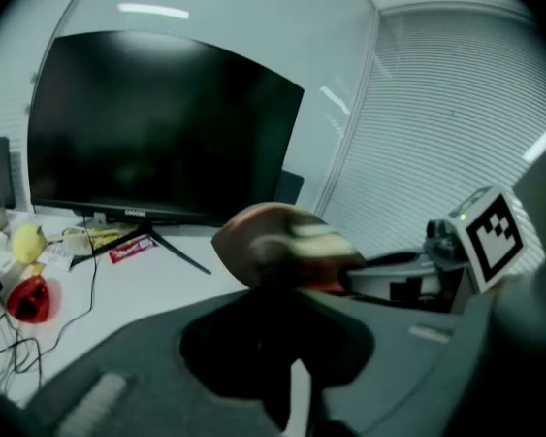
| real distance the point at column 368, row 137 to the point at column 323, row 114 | 23.5 cm |
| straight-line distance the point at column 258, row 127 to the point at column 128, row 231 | 39.3 cm |
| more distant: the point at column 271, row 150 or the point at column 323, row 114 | the point at column 323, row 114 |
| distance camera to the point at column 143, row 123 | 16.4 cm |
